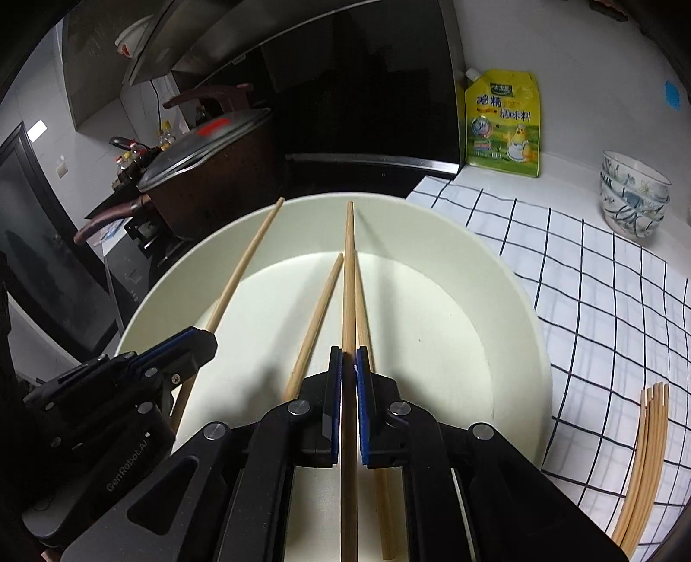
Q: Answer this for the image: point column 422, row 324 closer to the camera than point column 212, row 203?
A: yes
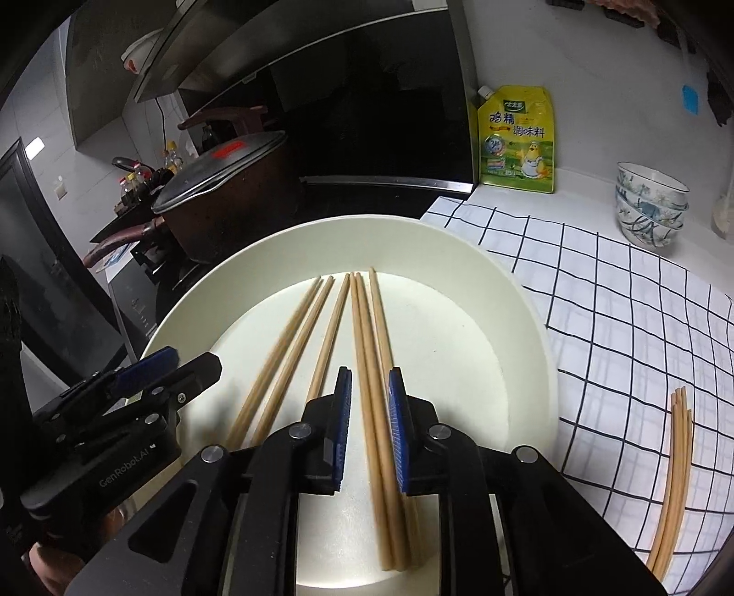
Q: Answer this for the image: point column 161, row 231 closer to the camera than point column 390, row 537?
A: no
